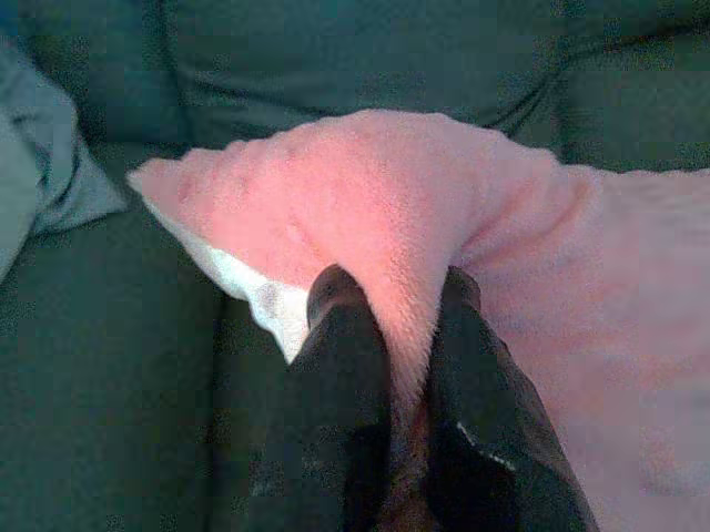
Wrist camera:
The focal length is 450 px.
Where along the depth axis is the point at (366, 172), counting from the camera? ~9.1cm
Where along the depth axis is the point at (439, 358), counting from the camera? ~6.3cm
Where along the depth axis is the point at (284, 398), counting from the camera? ~6.0cm
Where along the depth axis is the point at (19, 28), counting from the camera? ~43.2cm
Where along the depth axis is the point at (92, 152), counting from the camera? ~45.4cm
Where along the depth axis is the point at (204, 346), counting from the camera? ~41.3cm
